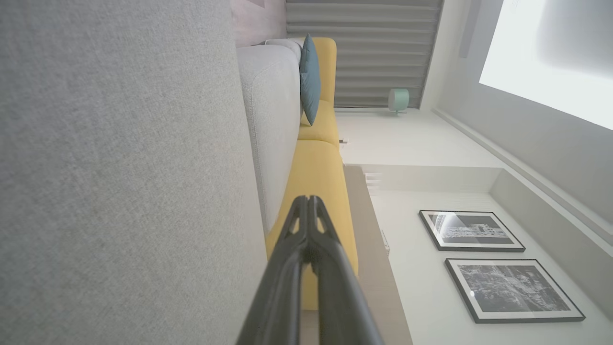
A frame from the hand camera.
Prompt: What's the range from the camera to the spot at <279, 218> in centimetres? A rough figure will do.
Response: 98

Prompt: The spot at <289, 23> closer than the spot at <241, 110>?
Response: No

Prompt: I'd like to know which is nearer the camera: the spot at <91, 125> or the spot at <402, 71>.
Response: spot at <91, 125>

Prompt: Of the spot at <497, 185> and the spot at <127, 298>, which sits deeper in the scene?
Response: spot at <497, 185>

